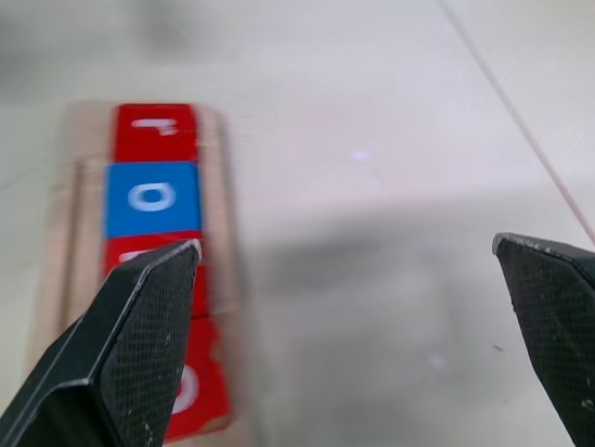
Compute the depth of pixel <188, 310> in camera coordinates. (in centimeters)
about 9.4 cm

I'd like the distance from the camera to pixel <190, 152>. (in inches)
about 6.7 in

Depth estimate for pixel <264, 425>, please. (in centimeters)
about 12.6 cm

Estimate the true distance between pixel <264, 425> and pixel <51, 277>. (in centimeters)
about 8.3 cm

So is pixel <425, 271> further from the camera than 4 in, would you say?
yes

